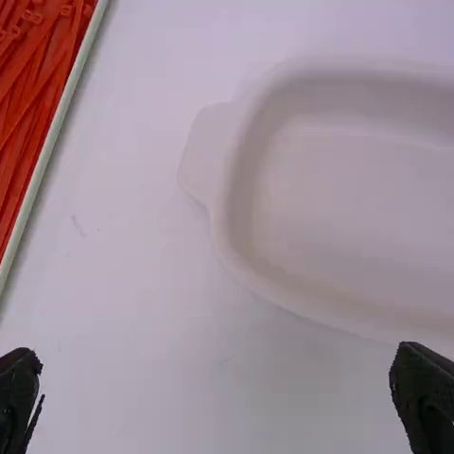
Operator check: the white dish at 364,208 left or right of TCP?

Right.

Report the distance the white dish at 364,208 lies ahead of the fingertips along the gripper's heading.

14.3 centimeters.

